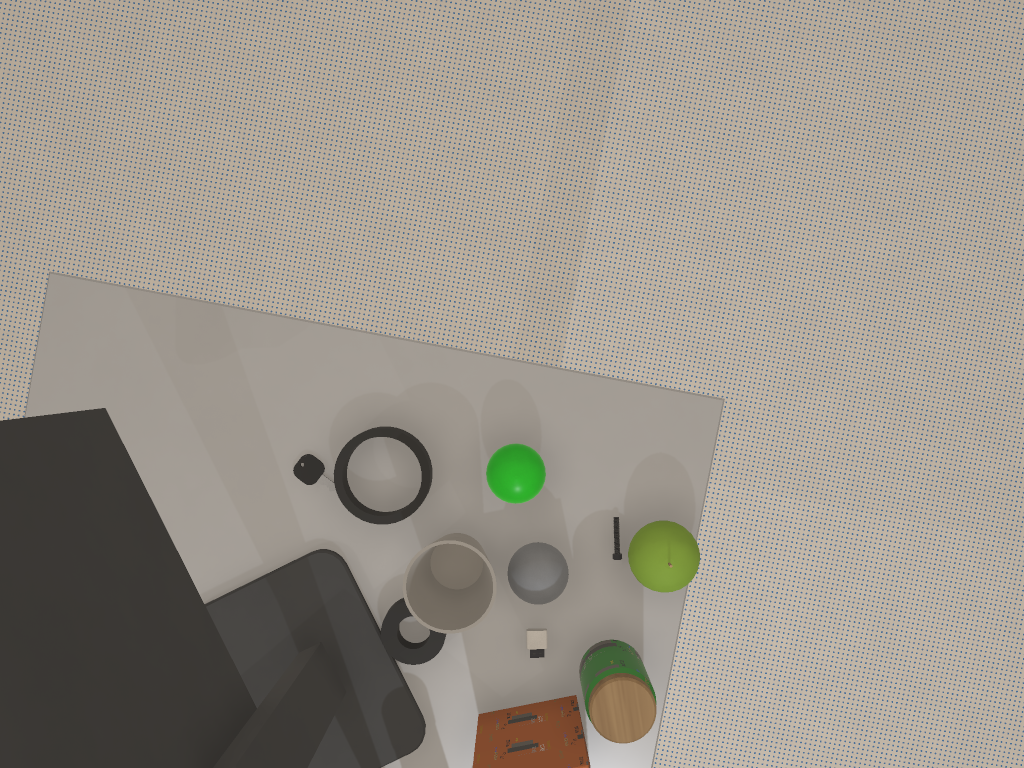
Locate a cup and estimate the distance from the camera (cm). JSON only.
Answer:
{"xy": [450, 584], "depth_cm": 89.2}

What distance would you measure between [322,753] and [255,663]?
110mm

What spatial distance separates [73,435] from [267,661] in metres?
0.328

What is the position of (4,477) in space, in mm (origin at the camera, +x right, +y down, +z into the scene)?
(-317, 58, 570)

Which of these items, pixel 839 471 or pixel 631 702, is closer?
pixel 631 702

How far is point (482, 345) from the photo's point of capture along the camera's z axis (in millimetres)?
1730

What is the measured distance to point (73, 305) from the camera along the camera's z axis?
89.1 cm

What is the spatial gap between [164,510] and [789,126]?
52.57 inches

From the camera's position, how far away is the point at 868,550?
1.736 meters

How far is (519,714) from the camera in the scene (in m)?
0.877

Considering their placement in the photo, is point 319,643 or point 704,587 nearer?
point 319,643

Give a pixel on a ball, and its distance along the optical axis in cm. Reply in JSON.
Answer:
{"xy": [515, 473], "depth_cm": 83.6}

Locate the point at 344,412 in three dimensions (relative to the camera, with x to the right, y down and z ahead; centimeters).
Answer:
(-16.4, 2.8, 89.2)

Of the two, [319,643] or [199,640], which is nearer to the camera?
[199,640]

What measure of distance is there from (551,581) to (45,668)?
1.443 feet

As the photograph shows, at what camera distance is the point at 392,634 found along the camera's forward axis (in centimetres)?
87.9

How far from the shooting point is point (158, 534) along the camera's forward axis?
73.1 centimetres

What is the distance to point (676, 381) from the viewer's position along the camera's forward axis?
5.674 ft

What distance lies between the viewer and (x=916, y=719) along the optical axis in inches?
68.69
